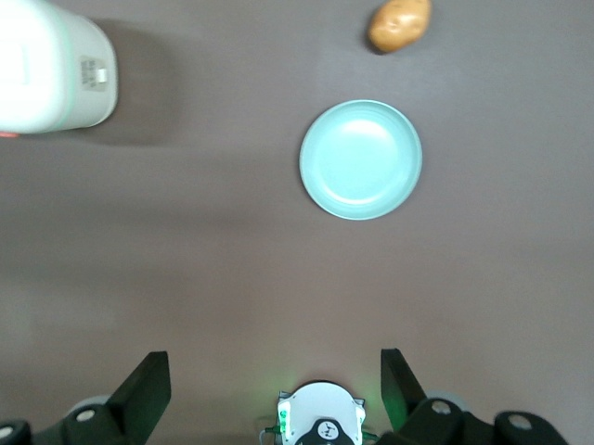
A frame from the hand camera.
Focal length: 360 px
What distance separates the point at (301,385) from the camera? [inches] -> 29.8 inches
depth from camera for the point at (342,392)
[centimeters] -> 74.4 centimeters
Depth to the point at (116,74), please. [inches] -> 22.0 inches
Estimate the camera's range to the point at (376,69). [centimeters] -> 56.7 centimeters
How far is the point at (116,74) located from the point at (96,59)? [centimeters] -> 7.0 centimeters
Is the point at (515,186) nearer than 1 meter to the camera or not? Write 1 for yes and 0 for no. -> 1
